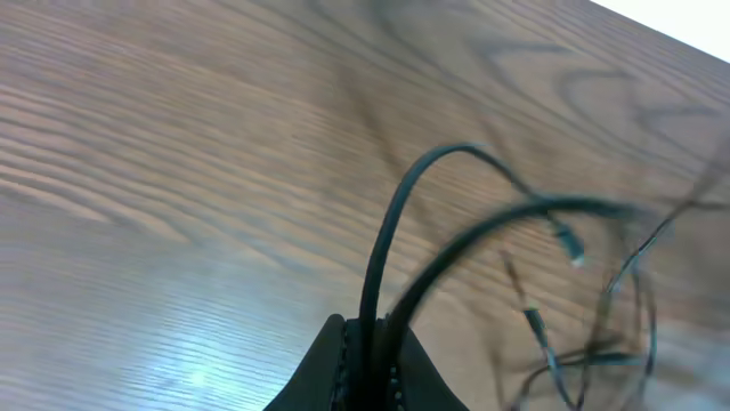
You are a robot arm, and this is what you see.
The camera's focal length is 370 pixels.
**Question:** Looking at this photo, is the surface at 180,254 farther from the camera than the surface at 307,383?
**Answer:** Yes

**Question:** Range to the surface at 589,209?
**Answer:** 37.5cm

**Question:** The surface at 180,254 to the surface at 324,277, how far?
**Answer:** 11.7cm

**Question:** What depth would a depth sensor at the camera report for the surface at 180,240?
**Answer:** 29.5cm

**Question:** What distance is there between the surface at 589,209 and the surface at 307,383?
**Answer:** 39.3cm

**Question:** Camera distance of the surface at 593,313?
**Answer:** 36.8cm

